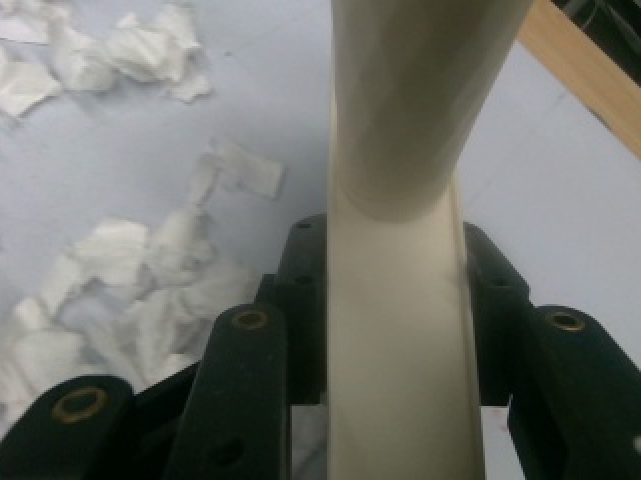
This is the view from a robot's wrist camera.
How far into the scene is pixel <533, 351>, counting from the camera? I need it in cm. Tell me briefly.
Somewhere near 6.5 centimeters.
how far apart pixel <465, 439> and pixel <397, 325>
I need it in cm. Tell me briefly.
My estimate is 2.2 centimeters.
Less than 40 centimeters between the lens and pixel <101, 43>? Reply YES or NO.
YES
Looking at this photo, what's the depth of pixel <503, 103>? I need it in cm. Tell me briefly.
Depth: 22.7 centimeters.
